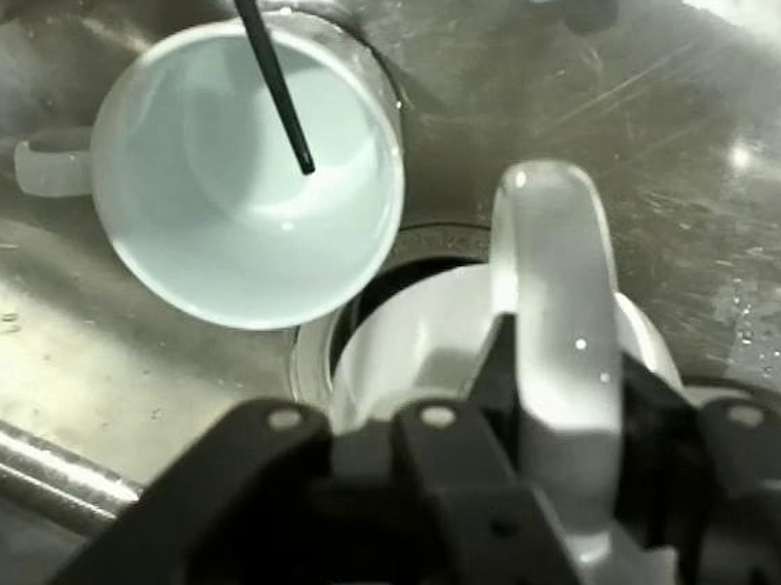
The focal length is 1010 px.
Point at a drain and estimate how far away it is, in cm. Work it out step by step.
Position in the image: (439, 246)
Endpoints: (289, 384), (466, 225)
Apparent size = sqrt((466 - 289)**2 + (384 - 225)**2) = 238 px
Actual size ~ 9.0 cm
Depth = focal length * actual size / apparent size = 1010 * 9.0 / 238 = 38.2 cm
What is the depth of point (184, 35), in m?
0.263
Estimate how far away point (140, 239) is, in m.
0.296
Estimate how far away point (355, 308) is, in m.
0.373
